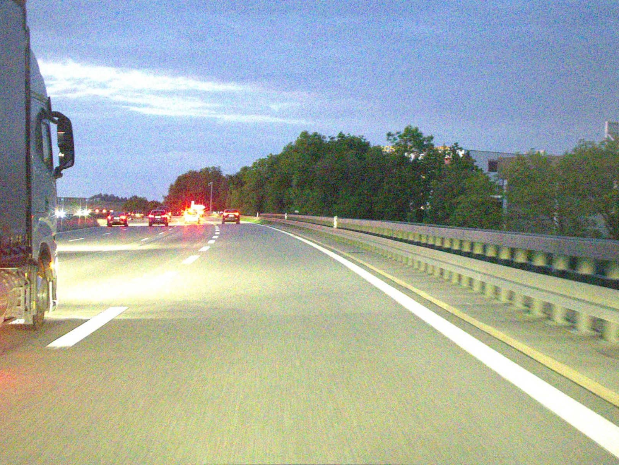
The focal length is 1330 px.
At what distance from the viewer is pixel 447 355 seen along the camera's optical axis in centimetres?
1338

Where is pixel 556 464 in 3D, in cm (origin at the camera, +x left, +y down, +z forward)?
(-143, 134, 772)

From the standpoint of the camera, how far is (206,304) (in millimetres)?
20540

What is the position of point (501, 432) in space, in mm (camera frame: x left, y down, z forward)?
(-1279, 1323, 8849)

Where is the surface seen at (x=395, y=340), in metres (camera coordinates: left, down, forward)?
(-0.97, 1.20, 14.91)

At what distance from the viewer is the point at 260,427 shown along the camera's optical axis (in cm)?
896

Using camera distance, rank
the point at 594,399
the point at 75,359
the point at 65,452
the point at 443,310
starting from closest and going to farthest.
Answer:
1. the point at 65,452
2. the point at 594,399
3. the point at 75,359
4. the point at 443,310

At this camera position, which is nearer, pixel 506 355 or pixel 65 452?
pixel 65 452

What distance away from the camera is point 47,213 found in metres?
16.5

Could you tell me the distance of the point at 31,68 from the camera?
52.2 ft

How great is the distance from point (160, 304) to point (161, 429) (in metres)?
11.7

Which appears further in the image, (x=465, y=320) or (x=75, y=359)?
(x=465, y=320)

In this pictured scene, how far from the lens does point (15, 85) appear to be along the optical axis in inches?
575

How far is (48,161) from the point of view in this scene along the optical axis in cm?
1671

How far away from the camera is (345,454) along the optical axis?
8.11m

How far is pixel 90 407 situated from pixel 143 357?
3.27 m

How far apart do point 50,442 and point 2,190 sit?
5443 mm

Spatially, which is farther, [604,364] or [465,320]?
[465,320]

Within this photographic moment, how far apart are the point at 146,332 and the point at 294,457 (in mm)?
8271

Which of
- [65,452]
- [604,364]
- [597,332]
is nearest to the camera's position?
[65,452]

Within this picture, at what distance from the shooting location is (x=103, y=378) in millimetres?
11642

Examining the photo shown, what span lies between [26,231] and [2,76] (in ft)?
6.84

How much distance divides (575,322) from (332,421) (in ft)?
24.9
